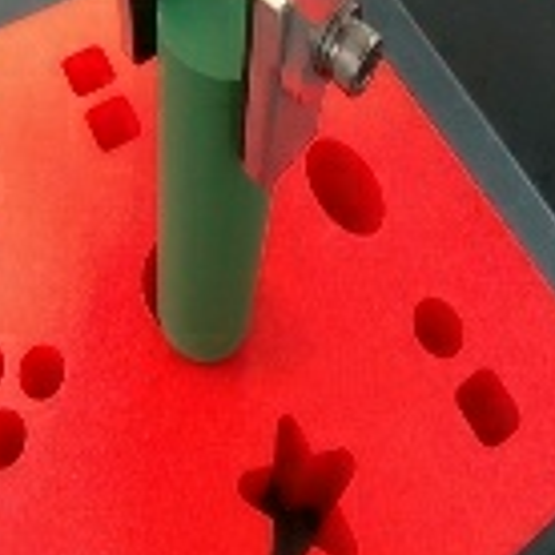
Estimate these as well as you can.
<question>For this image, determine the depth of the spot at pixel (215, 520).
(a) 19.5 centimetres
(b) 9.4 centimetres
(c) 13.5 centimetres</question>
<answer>a</answer>
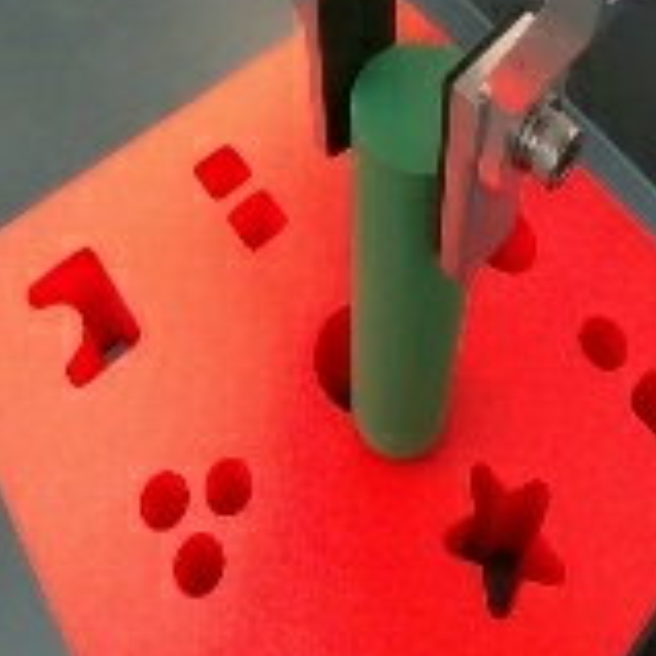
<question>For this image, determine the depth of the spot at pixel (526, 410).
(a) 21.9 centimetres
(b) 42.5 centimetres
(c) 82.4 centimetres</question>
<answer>a</answer>
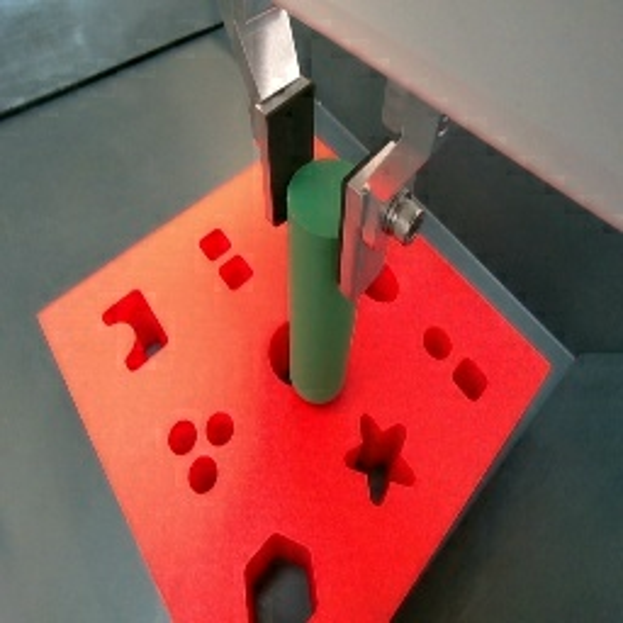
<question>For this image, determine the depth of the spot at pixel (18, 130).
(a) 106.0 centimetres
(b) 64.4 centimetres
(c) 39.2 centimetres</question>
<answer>c</answer>
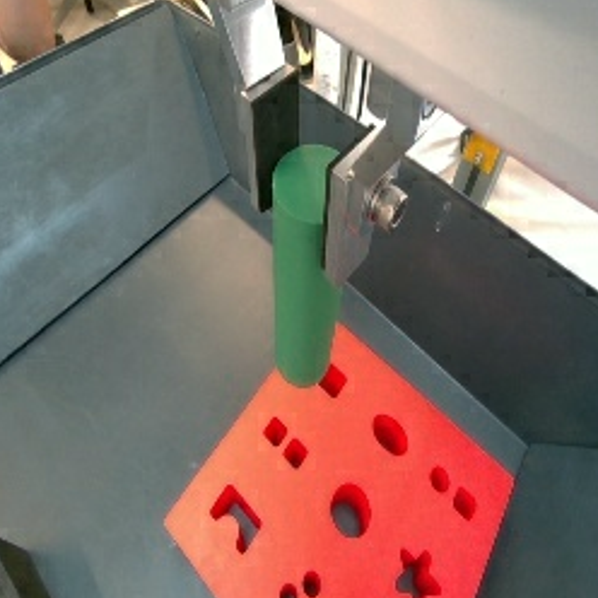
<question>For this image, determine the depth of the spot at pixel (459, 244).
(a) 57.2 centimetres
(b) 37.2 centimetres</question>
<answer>b</answer>
